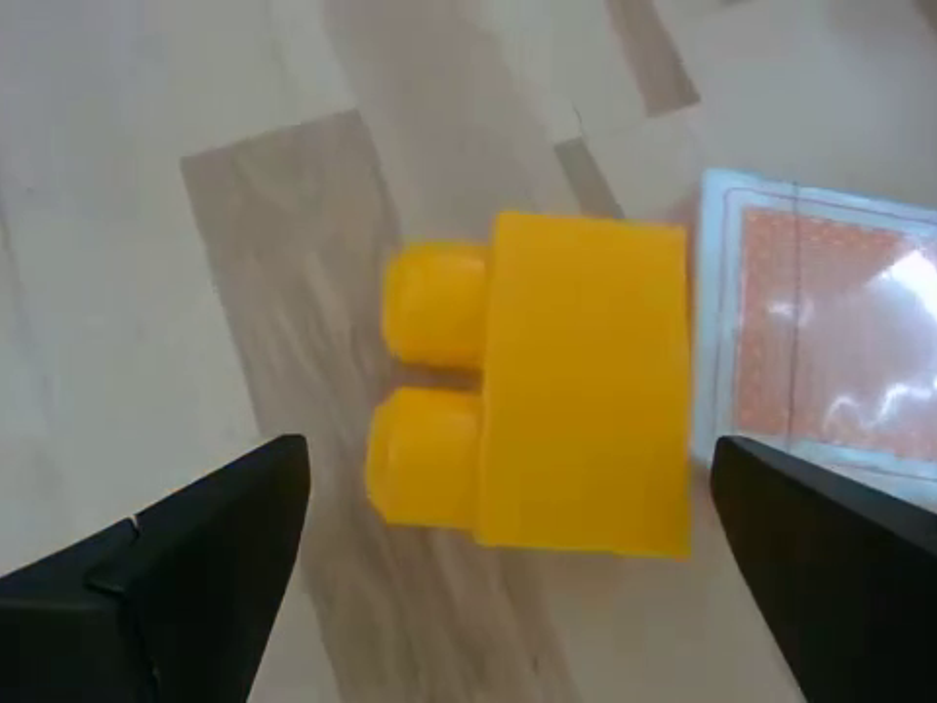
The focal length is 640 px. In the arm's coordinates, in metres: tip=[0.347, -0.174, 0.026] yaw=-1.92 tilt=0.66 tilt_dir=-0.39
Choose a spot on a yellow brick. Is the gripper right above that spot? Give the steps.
Yellow brick: at (543, 381)
Spot straight below the gripper: (515, 473)
Offset right in the image ~ 0.006 m
Offset up in the image ~ 0.016 m
Image right, in the arm's axes = (cos(yaw), sin(yaw)) = (cos(-1.92), sin(-1.92)) = (-0.342, -0.940)
Image up, in the arm's axes = (-sin(yaw), cos(yaw)) = (0.940, -0.342)
Move = offset right * image right + offset up * image up = 0.006 * (-0.342, -0.940) + 0.016 * (0.940, -0.342) = (0.013, -0.011) m
Goal = tip + move = (0.347, -0.174) + (0.013, -0.011) = (0.360, -0.185) m
Distance to move = sqrt(0.013**2 + (-0.011)**2) = 0.017 m
Lined up (within 0.02 m)? 0.017 < 0.02, so yes
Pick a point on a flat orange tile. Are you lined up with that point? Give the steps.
Flat orange tile: at (887, 352)
Spot straight below the gripper: (515, 473)
Offset right in the image ~ 0.089 m
Offset up in the image ~ 0.029 m
Image right, in the arm's axes = (cos(yaw), sin(yaw)) = (cos(-1.92), sin(-1.92)) = (-0.342, -0.940)
Image up, in the arm's axes = (-sin(yaw), cos(yaw)) = (0.940, -0.342)
Move = offset right * image right + offset up * image up = 0.089 * (-0.342, -0.940) + 0.029 * (0.940, -0.342) = (-0.003, -0.094) m
Goal = tip + move = (0.347, -0.174) + (-0.003, -0.094) = (0.344, -0.268) m
Distance to move = sqrt((-0.003)**2 + (-0.094)**2) = 0.094 m
Lined up (within 0.02 m)? 0.094 >= 0.02, so no
